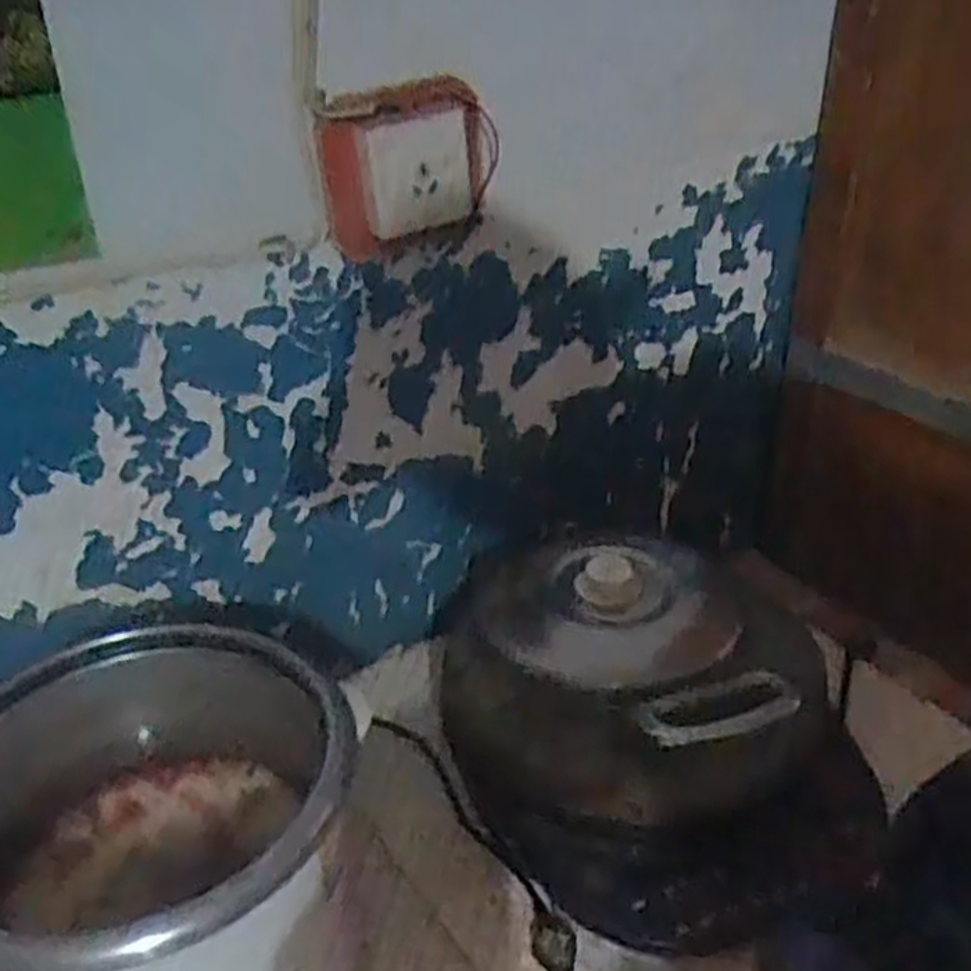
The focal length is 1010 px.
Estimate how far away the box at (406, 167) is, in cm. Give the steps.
Opposite edges: (321, 185), (499, 148)
Actual size ≈ 14.6 cm
Apparent size = √((499 − 321)² + (185 − 148)²) = 182 px
Depth = focal length × actual size ÷ apparent size = 1010 × 14.6 ÷ 182 = 81.0 cm
